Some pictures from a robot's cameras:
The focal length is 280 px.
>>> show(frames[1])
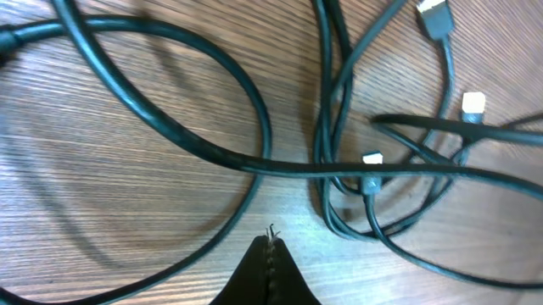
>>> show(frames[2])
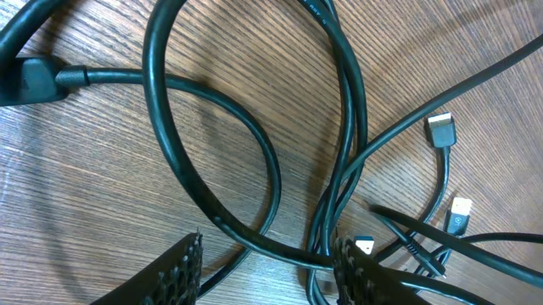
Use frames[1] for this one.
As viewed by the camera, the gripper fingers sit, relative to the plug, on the left.
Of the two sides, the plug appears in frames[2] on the left.
